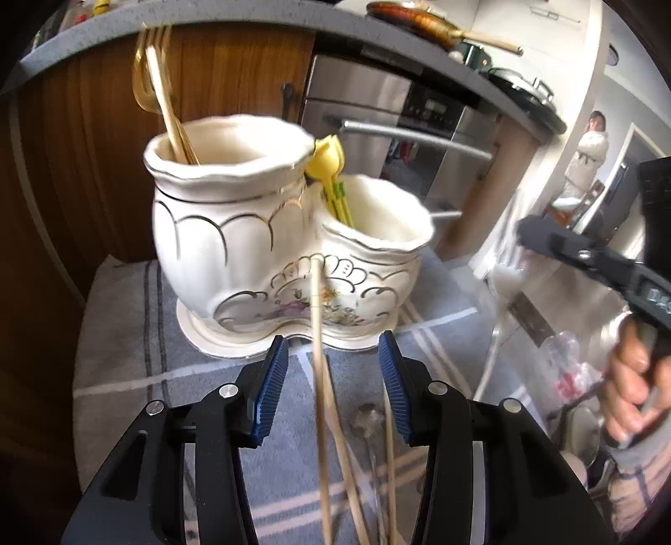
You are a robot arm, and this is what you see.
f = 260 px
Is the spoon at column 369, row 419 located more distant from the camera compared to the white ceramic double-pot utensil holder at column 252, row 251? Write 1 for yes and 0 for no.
1
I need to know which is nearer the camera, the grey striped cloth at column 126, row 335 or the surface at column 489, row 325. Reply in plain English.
The grey striped cloth at column 126, row 335, by the look of it.
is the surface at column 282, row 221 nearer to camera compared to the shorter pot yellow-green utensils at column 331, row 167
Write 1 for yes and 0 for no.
1
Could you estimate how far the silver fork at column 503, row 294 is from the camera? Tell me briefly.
Roughly 11.8 centimetres from the viewpoint.
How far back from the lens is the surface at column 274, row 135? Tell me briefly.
It's roughly 12.8 centimetres from the lens.
